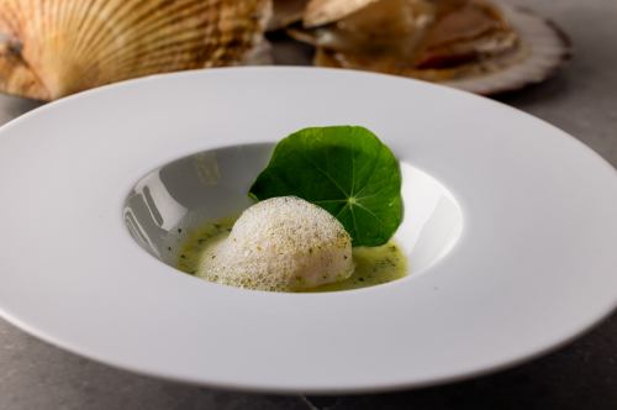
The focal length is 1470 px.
I want to know how far the green oil sauce pool is from the camera. A rough figure will do.
From where the picture was taken, the green oil sauce pool is about 56 centimetres away.

How far is the green nasturtium leaf from where the picture was taken? A rough figure will do.
Relative to the camera, the green nasturtium leaf sits at a depth of 58 centimetres.

Give the depth of the textured foam relative to the camera. A rough figure will do.
Measured from the camera, the textured foam is 53 centimetres away.

